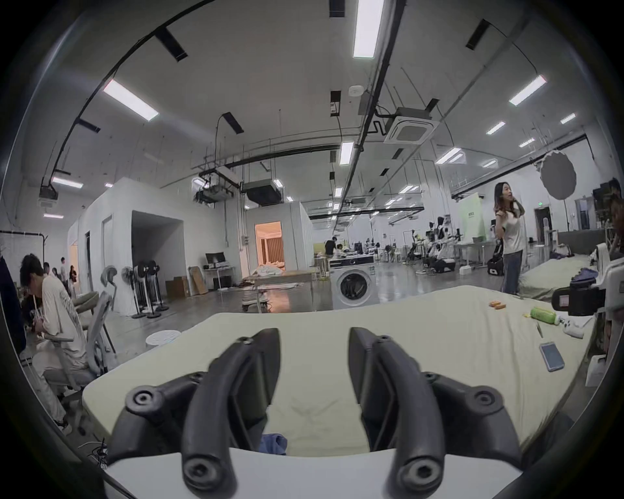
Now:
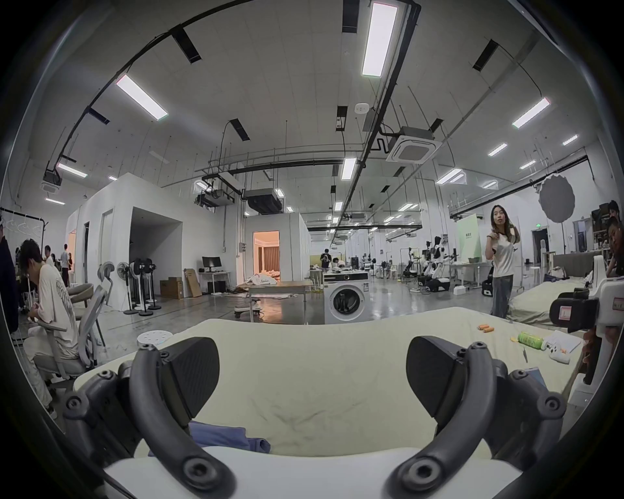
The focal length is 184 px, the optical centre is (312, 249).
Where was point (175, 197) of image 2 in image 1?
[173, 196]
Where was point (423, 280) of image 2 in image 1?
[429, 261]
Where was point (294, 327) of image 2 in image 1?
[303, 314]
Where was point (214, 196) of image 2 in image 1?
[212, 191]
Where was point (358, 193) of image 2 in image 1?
[358, 177]
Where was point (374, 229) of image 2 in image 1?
[376, 213]
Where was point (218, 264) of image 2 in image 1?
[222, 259]
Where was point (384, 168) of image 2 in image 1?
[382, 151]
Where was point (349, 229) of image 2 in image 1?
[351, 215]
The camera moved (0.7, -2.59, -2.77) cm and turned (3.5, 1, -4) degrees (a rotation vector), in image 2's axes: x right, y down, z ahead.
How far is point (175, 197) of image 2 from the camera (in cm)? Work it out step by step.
Same point in image 1: (173, 196)
Lens distortion: too large to triangulate
Depth ≈ 441.5 cm
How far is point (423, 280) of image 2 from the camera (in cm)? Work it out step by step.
Same point in image 1: (429, 261)
Lens distortion: too large to triangulate
Depth ≈ 506.4 cm
